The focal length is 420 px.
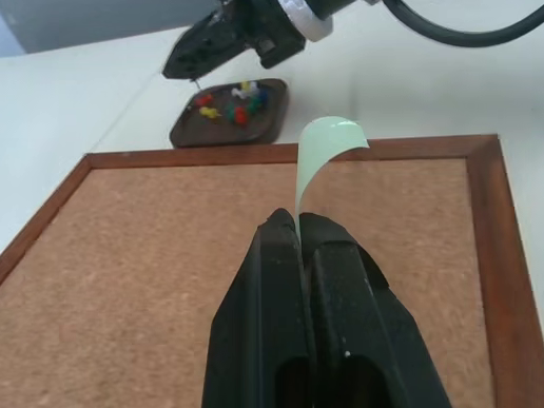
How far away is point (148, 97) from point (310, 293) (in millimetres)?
374

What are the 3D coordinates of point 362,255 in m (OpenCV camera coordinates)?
(0.016, 0.009, 0.075)

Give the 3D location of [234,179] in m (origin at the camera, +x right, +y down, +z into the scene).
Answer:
(-0.025, -0.016, 0.275)

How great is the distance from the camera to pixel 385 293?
6.9 cm

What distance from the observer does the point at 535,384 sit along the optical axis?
0.483 feet

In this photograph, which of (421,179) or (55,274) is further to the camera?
(55,274)

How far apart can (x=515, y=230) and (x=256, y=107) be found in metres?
0.197

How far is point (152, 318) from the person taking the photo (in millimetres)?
208

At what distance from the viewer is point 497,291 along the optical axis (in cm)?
17.5

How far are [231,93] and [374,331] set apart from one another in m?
0.302

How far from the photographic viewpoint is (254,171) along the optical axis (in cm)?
27.6

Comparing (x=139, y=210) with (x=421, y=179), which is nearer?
(x=421, y=179)

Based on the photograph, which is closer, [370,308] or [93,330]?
[370,308]

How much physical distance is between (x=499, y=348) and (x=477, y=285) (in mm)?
29

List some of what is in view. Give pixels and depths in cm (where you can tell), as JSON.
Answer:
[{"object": "dark red-brown tray", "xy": [272, 104], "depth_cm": 31.9}, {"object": "green note", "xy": [331, 147]}]

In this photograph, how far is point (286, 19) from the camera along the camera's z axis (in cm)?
23.3

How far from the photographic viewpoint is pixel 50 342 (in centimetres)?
21.4

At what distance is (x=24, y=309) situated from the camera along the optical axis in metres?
0.236
